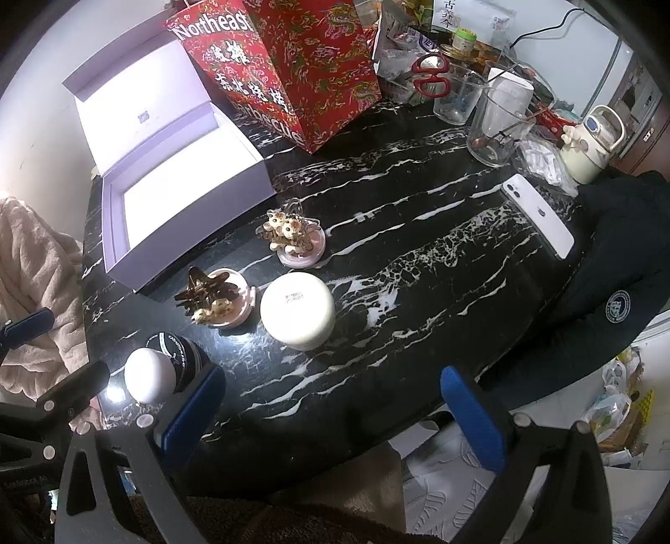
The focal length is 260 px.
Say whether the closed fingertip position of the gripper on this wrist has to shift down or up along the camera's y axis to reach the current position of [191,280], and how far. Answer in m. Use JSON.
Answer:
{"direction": "up", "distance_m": 0.045}

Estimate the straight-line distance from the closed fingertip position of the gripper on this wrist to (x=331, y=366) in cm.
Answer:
10.5

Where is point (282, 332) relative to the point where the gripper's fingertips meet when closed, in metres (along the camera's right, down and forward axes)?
(-0.035, -0.008, 0.041)

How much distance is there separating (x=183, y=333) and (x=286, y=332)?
0.487ft

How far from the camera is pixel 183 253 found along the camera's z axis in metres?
0.27

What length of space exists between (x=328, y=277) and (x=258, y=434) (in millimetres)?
169

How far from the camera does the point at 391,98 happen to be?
356 millimetres

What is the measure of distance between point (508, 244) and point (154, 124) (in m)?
0.55

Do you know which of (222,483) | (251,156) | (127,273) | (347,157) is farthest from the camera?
(347,157)

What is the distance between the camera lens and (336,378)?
22.5cm

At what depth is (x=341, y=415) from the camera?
0.21 meters

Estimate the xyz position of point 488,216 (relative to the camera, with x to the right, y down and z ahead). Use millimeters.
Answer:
(203, -95, 280)

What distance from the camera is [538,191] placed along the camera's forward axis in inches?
11.72

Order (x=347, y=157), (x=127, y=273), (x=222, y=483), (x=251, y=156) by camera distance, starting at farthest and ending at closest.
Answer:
1. (x=347, y=157)
2. (x=251, y=156)
3. (x=127, y=273)
4. (x=222, y=483)

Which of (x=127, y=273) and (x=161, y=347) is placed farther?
(x=127, y=273)

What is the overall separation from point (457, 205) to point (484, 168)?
110 millimetres

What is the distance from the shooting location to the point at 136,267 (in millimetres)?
232

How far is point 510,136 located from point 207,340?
18.00 inches

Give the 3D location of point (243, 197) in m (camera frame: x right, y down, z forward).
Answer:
(-0.101, -0.105, 0.267)

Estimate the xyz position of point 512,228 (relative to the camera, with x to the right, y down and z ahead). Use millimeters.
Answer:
(241, -82, 275)

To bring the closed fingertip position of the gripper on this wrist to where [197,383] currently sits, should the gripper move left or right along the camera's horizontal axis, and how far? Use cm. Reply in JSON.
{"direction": "left", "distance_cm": 5.4}

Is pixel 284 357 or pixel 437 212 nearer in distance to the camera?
pixel 284 357

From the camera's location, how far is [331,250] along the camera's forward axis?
26.7 cm

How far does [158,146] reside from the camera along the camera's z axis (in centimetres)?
30.3

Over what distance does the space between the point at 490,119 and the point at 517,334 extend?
0.947ft

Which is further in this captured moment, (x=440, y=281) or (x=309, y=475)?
(x=440, y=281)

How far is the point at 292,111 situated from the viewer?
9.56 inches
